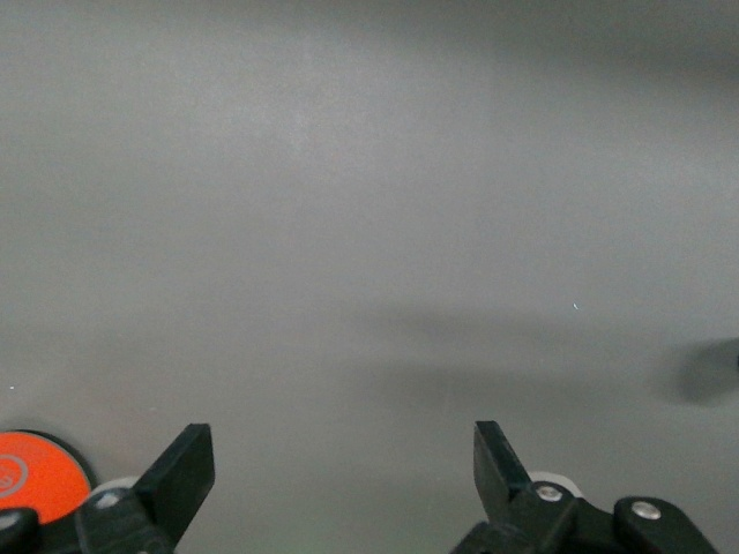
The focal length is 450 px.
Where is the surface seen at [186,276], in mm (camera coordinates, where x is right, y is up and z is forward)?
(-229, 7, 547)

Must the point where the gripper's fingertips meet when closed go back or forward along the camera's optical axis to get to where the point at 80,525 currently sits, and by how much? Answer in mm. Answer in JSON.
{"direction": "back", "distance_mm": 65}

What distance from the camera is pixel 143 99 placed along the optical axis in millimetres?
509

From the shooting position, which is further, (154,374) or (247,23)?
(154,374)

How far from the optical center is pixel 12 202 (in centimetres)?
53.5

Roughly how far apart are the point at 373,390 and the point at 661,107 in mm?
469

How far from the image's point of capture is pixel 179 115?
511 millimetres

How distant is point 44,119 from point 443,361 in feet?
1.814

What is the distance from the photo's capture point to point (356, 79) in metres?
0.499

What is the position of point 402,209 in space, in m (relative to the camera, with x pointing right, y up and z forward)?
(0.034, 0.085, 0.524)

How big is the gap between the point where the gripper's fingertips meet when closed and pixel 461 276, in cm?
39.7

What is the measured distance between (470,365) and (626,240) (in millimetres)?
237

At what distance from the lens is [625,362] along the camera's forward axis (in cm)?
55.3

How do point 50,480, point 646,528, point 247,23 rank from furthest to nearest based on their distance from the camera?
1. point 50,480
2. point 247,23
3. point 646,528

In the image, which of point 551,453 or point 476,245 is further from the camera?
point 551,453

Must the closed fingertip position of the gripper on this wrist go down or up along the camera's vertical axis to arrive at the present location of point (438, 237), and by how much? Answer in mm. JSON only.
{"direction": "up", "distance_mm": 115}

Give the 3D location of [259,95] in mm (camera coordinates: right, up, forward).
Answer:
(-129, 212, 505)

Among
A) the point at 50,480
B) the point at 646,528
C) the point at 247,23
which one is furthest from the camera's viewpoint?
the point at 50,480

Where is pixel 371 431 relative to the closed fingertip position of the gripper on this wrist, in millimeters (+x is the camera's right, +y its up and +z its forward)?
(8, -131, 415)

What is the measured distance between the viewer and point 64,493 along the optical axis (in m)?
0.560

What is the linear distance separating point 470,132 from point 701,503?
1.875 ft

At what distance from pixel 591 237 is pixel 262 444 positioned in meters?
0.488

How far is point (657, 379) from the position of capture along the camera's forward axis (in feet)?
1.826

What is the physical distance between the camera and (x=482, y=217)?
0.524 meters

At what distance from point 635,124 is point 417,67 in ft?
0.835

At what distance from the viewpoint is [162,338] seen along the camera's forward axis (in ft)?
1.847

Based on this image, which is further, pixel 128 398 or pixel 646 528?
pixel 128 398
